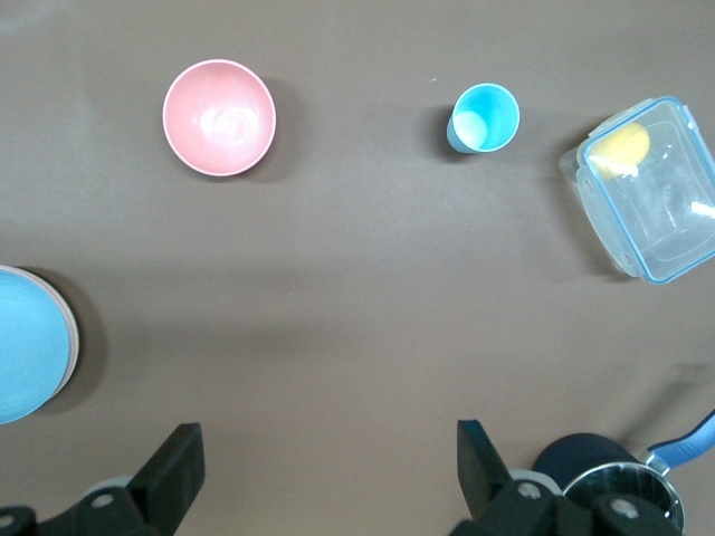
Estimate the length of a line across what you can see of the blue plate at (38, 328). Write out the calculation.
Physical size ≈ 16.8 cm
Edge pixels: (39, 278), (39, 407)
Size in pixels = 407 - 278 = 129 px
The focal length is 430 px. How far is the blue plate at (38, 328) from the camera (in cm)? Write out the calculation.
Distance = focal length × physical size / size in pixels = 430 × 16.8 / 129 = 56.0 cm
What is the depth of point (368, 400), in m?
0.605
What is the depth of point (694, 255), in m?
0.535
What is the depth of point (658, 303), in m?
0.601
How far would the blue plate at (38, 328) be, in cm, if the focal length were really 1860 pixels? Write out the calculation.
Distance = focal length × physical size / size in pixels = 1860 × 16.8 / 129 = 242.2 cm
